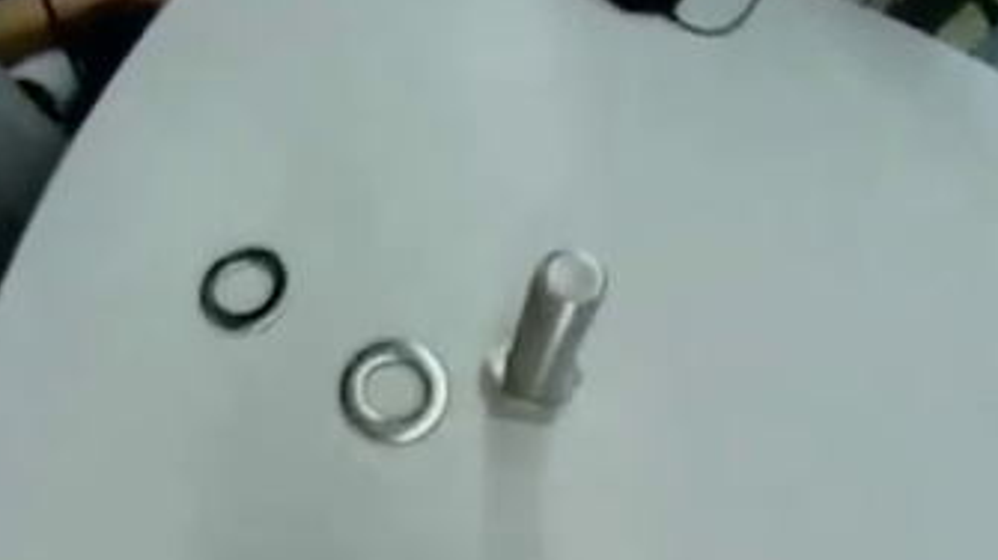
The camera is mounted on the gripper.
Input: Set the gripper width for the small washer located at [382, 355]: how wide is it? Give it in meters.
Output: 0.036 meters
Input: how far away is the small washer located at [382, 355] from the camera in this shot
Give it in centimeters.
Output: 21.2 centimeters
